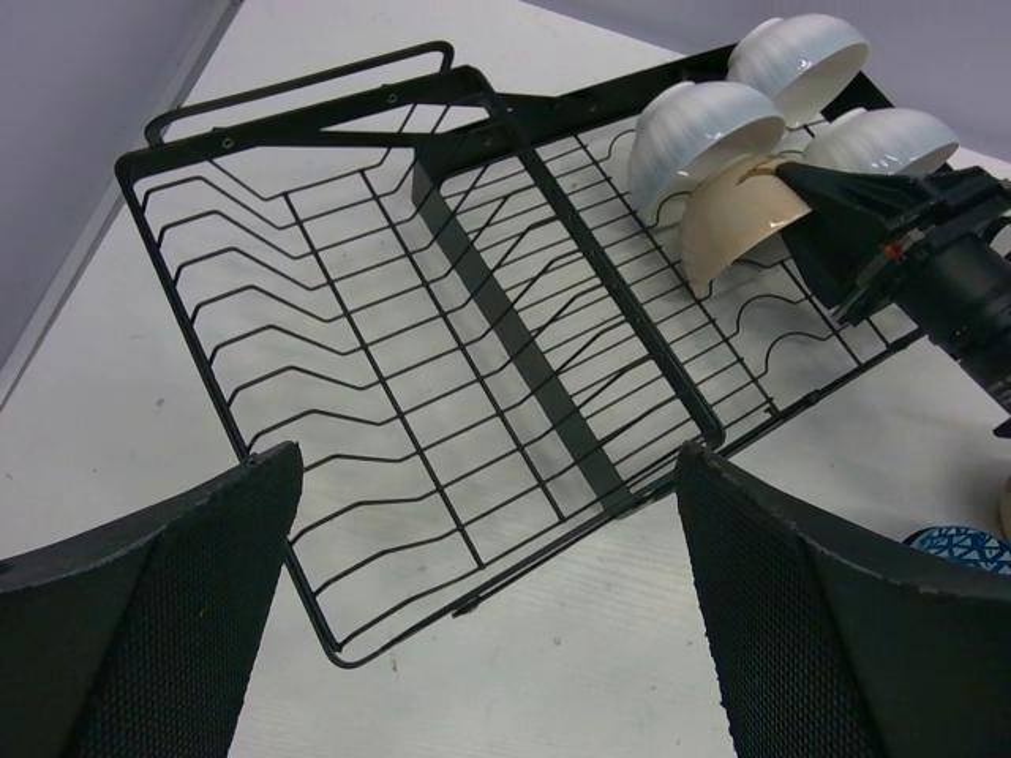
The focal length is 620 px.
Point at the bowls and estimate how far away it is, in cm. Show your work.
Position in the image: (706, 135)
Edges: (664, 91), (715, 173)
Span in pixels = √((715 − 664)² + (173 − 91)²) = 97 px
Actual span ≈ 6.9 cm
Distance = focal length × actual span ÷ span in pixels = 620 × 6.9 ÷ 97 = 44.1 cm
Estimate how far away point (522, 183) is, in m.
0.495
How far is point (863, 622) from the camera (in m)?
0.070
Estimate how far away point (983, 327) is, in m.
0.334
